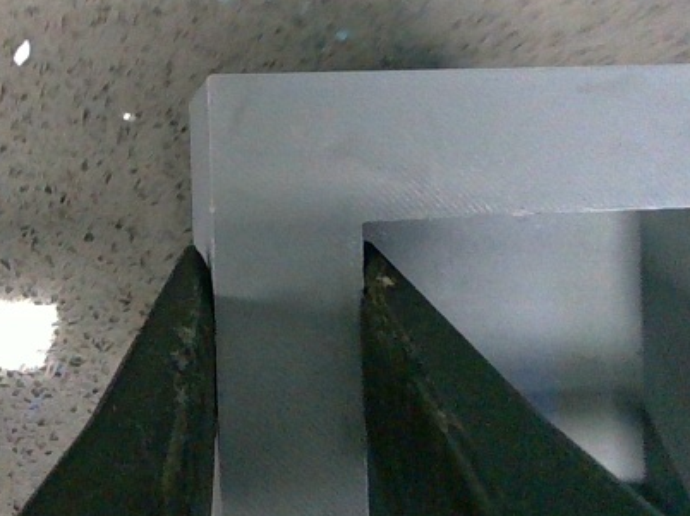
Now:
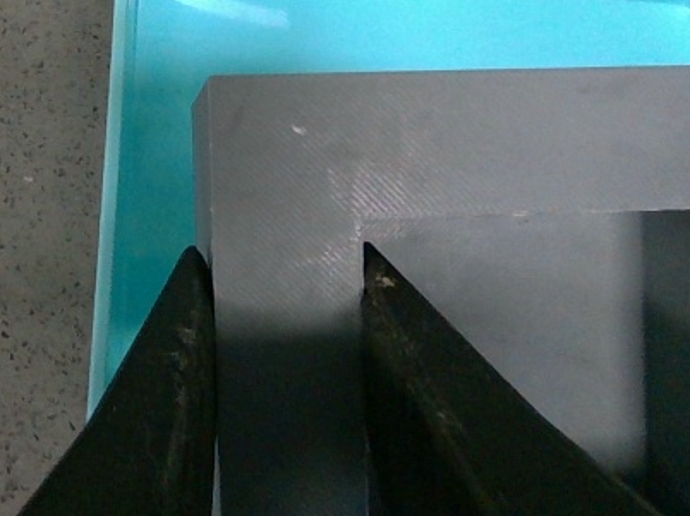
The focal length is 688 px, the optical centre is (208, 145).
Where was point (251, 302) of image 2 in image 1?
moved
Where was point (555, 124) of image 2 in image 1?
moved
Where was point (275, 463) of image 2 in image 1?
moved
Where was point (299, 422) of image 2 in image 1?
moved
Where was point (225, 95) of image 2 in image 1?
moved
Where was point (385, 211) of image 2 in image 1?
moved
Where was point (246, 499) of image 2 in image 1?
moved
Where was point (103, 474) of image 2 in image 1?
on the gripper
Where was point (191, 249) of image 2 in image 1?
on the gripper
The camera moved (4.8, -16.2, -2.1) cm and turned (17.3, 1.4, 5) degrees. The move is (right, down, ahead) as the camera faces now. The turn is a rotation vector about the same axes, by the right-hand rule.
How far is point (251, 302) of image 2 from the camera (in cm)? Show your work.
In image 1: it moved, so can't triangulate
Estimated depth ≈ 8.9 cm
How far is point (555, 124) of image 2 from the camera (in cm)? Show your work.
In image 1: it moved, so can't triangulate
Estimated depth ≈ 9.2 cm
